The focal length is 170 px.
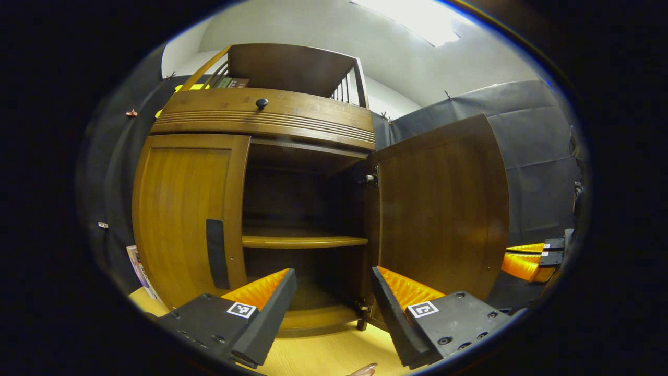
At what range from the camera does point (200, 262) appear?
0.215 meters

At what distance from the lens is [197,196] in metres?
0.236

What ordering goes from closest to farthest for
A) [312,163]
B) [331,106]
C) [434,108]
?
1. [331,106]
2. [312,163]
3. [434,108]

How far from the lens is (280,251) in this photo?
0.625 m

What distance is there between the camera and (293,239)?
33.7 cm

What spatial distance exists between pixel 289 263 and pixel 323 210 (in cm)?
30.0

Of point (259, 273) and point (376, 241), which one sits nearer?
point (376, 241)

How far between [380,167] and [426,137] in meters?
0.131

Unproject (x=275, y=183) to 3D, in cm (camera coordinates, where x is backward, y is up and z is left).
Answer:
(-64.1, 3.0, 22.4)

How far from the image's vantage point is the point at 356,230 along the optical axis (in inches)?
16.52

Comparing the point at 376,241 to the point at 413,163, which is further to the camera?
the point at 376,241

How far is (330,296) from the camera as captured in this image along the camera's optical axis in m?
0.471

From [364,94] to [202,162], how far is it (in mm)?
504

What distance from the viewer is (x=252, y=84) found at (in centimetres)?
63.4

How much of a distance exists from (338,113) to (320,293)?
65.9 cm

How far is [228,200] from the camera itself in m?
0.261

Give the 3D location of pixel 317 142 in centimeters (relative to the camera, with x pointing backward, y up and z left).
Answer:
(-35.0, 11.7, 3.2)

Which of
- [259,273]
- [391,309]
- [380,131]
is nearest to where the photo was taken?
[391,309]

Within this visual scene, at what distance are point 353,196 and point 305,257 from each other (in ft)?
1.327

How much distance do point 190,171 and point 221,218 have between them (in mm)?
125

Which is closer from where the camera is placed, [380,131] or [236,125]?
[236,125]

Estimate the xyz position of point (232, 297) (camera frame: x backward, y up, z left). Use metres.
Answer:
(-0.075, -0.082, 0.067)

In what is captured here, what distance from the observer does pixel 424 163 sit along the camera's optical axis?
0.257 metres
